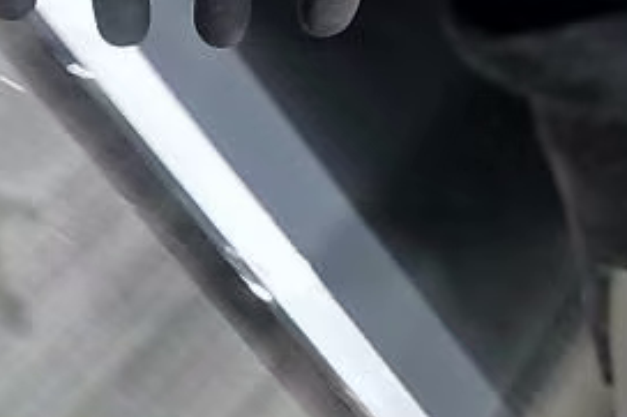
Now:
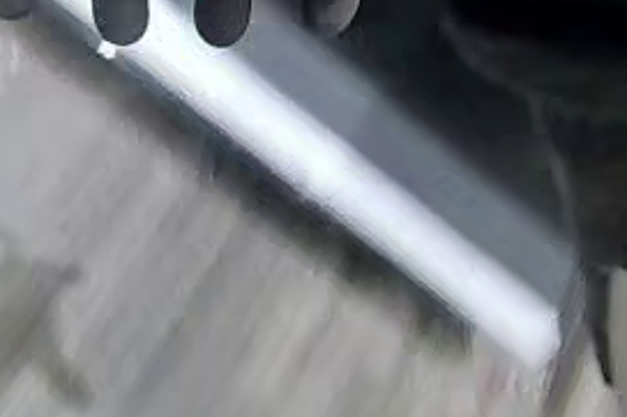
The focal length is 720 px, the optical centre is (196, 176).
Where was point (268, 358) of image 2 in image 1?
out of view
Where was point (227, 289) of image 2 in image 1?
[161, 347]
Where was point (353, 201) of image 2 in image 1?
[297, 298]
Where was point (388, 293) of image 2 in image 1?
[321, 386]
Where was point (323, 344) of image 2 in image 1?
out of view
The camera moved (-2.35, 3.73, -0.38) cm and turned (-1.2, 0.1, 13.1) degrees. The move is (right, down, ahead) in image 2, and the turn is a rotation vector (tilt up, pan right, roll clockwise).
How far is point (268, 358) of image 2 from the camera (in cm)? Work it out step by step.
In image 1: out of view, so can't triangulate
Estimated depth ≈ 58.8 cm
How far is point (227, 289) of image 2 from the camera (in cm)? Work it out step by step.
In image 1: (161, 347)
Lens distortion: small
Without the rotation = (161, 347) rotated by (1.2, -0.1, -13.1) degrees = (198, 335)
Parallax in y = 335 − 289 = 46 px
Pixels from centre = 335 − 176 = 159 px
Depth = (focal length × move down − pixels from centre × move ahead) ÷ parallax = (720 × 3.73 − 159 × (-0.38)) ÷ 46 = (2685.6 − (-60.42)) ÷ 46 = 2746.02 ÷ 46 = 59.7 cm
